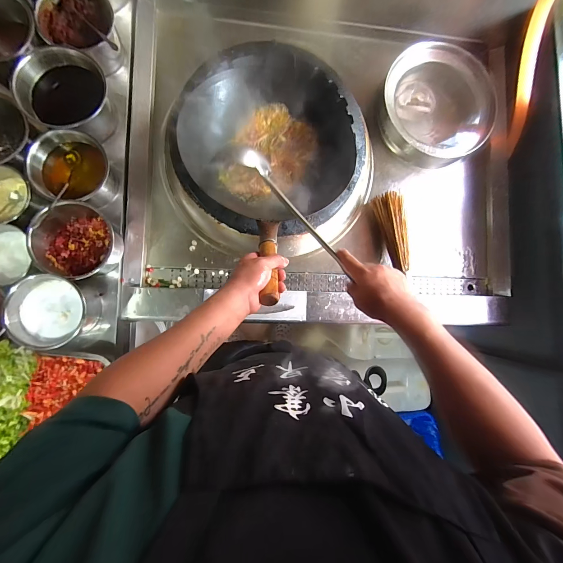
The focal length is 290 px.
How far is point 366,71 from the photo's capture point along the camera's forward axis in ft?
2.718

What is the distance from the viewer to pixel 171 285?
715mm

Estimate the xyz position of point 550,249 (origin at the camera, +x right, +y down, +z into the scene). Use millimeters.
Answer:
(662, -79, 712)

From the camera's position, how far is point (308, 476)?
0.666 feet

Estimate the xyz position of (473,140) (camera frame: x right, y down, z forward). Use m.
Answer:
(0.519, -0.380, 0.783)

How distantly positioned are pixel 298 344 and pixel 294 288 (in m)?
0.794

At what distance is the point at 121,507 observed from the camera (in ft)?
0.587

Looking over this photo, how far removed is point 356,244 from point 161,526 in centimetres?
70.2

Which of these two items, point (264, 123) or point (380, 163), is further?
point (380, 163)

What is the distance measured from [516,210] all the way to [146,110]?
0.997 m

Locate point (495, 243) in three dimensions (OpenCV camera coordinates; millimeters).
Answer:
(594, -105, 804)

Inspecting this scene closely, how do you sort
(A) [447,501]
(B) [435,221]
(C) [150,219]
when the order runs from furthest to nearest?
(B) [435,221] > (C) [150,219] > (A) [447,501]

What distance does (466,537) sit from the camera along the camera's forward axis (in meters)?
0.185

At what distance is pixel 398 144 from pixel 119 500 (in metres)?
0.891

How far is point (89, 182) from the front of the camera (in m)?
0.658

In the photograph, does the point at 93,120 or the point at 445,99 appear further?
the point at 445,99

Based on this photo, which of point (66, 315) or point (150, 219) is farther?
point (150, 219)

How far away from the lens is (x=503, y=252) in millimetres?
789

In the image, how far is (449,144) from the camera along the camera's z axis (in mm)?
780

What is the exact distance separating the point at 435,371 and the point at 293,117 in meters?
0.649

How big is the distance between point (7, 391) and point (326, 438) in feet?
2.146

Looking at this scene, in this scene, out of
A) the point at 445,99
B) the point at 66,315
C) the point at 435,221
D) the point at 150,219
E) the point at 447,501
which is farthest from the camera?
the point at 435,221

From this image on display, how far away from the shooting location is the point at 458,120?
81.9 cm
